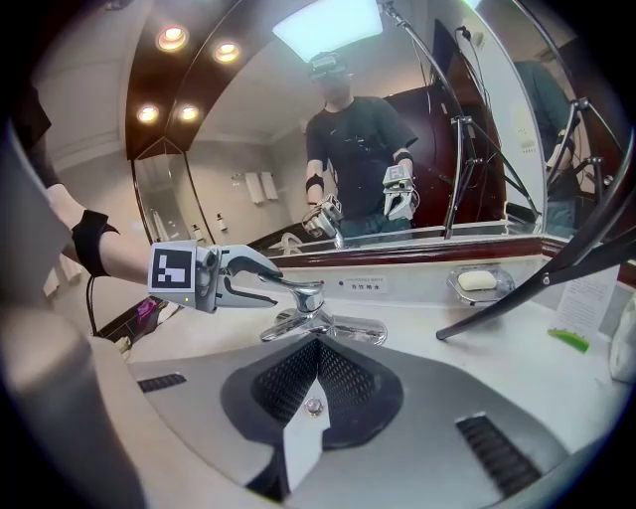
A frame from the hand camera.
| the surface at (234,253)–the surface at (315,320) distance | 184 millimeters |
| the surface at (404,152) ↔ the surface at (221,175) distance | 1648 millimeters |
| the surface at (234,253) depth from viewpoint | 229 millimeters |
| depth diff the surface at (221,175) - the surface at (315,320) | 1040 millimeters |
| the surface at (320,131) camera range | 701 millimeters |
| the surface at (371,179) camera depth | 719 millimeters |
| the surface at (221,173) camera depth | 1301 millimeters |
